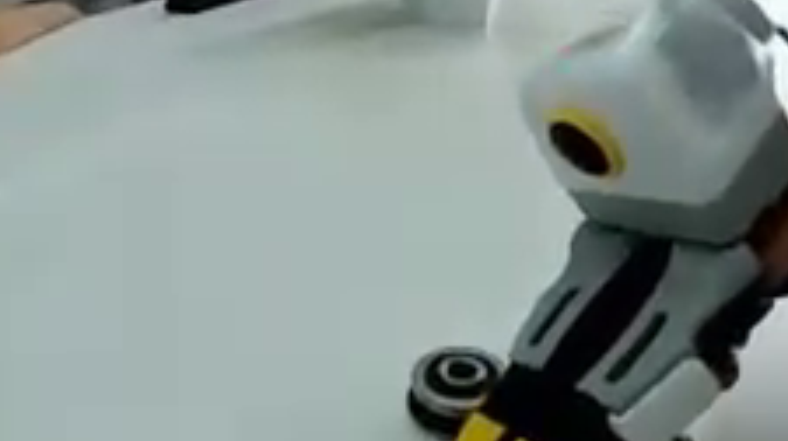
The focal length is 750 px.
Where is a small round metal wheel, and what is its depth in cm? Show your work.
Position in the image: (453, 376)
Opposite edges: (421, 425), (473, 347)
Apparent size = √((473 − 421)² + (425 − 347)²) = 94 px
Actual size ≈ 4.1 cm
Depth = focal length × actual size ÷ apparent size = 750 × 4.1 ÷ 94 = 32.7 cm
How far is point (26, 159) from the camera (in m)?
0.56
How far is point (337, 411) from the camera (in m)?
0.32
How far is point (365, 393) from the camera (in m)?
0.33
